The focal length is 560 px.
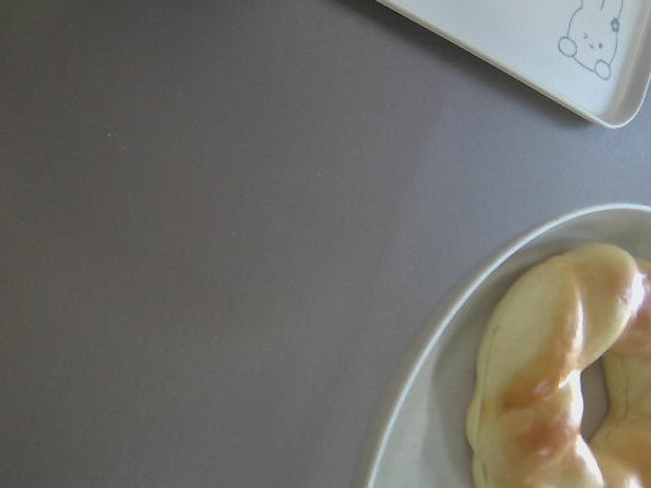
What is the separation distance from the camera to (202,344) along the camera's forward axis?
0.313 m

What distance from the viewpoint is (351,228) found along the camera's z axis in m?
0.348

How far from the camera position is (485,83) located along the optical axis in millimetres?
380

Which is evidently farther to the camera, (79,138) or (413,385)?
(79,138)

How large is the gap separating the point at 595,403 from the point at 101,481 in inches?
9.72

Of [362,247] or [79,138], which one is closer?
[79,138]

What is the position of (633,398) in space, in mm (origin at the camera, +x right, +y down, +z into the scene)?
(112, 56, 208)

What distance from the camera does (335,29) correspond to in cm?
32.4

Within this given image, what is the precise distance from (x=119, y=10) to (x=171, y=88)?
42 mm

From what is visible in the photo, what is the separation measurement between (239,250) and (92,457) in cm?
13.5

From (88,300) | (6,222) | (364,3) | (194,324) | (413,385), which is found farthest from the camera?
(364,3)

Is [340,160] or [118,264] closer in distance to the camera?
[118,264]

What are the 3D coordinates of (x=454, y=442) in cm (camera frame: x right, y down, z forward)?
(4.3, 6.5, 18.6)

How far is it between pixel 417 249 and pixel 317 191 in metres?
0.085

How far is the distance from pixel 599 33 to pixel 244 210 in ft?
0.976

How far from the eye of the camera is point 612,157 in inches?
17.79

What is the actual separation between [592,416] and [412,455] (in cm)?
7.9

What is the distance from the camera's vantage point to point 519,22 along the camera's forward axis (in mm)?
383

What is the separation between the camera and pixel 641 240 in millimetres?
218

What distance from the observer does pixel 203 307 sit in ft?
1.017

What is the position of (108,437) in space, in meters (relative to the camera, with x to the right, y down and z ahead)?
(-0.116, 0.104, 0.295)

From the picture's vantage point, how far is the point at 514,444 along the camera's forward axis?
0.566ft

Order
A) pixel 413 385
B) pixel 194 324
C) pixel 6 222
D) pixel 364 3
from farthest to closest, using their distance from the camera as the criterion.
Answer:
pixel 364 3
pixel 194 324
pixel 6 222
pixel 413 385
